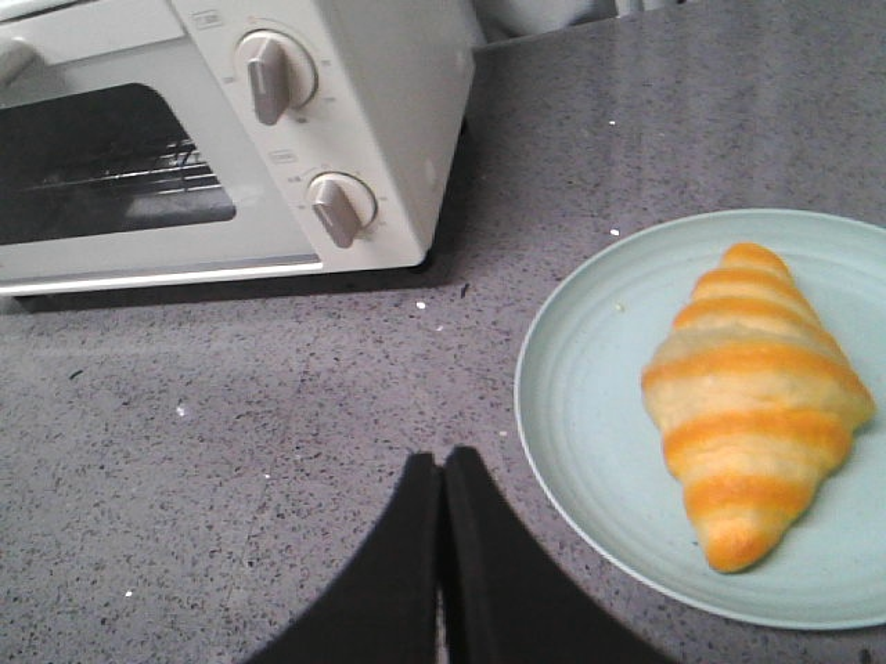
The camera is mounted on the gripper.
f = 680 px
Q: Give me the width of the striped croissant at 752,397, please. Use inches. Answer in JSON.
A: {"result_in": 3.2}
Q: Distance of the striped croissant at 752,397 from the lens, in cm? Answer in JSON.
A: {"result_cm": 25.4}
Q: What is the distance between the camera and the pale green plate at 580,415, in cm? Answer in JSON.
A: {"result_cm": 31.7}
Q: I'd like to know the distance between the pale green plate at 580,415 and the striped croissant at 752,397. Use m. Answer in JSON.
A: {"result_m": 0.083}
